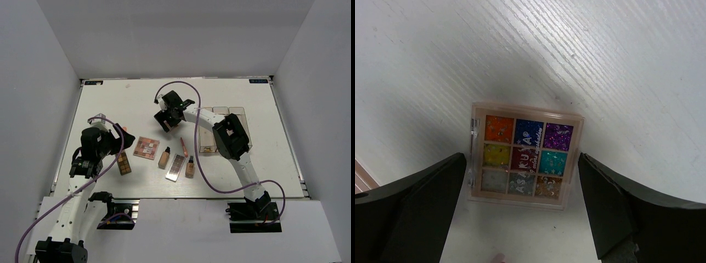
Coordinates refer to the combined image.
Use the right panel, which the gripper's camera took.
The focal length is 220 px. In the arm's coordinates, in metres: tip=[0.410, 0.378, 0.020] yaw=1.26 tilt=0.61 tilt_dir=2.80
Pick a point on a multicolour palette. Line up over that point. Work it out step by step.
Multicolour palette: at (524, 156)
Where the gripper would land: (521, 158)
Offset right in the image ≈ 0.002 m
Offset up in the image ≈ 0.002 m
Image right, in the arm's axes = (cos(yaw), sin(yaw)) = (cos(1.26), sin(1.26)) = (0.306, 0.952)
Image up, in the arm's axes = (-sin(yaw), cos(yaw)) = (-0.952, 0.306)
Move = offset right × image right + offset up × image up = 0.002 × (0.306, 0.952) + 0.002 × (-0.952, 0.306) = (-0.001, 0.003) m
Goal = tip + move = (0.410, 0.378) + (-0.001, 0.003) = (0.409, 0.381) m
Length of the move = √((-0.001)² + 0.003²) = 0.003 m
Lined up before the move (within 0.02 m)? 0.003 < 0.02, so yes
